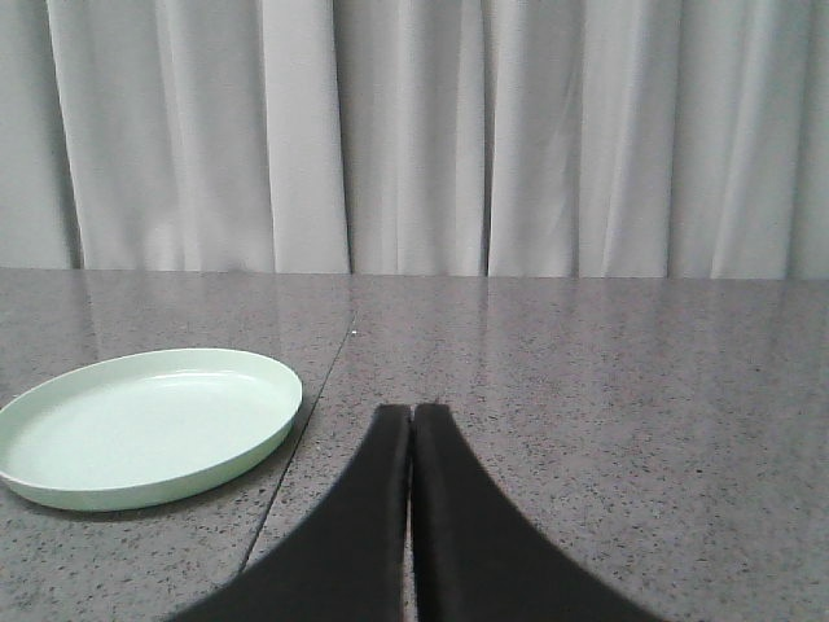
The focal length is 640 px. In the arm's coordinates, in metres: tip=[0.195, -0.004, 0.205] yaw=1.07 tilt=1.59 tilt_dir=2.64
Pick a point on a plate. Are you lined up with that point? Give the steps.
Plate: pixel (147, 425)
Spot straight below the gripper: below the image
Gap right in the image ≈ -0.176 m
Gap up in the image ≈ 0.269 m
Image right, in the arm's axes = (cos(yaw), sin(yaw)) = (cos(1.07), sin(1.07)) = (0.480, 0.877)
Image up, in the arm's axes = (-sin(yaw), cos(yaw)) = (-0.877, 0.480)
Move = gap right · image right + gap up · image up = -0.176 · (0.480, 0.877) + 0.269 · (-0.877, 0.480) = (-0.320, -0.025) m
New position = tip + move = (0.195, -0.004) + (-0.320, -0.025) = (-0.125, -0.029) m
Distance to move = √((-0.320)² + (-0.025)²) = 0.321 m
Lined up (within 0.02 m)? 0.321 ≥ 0.02, so no
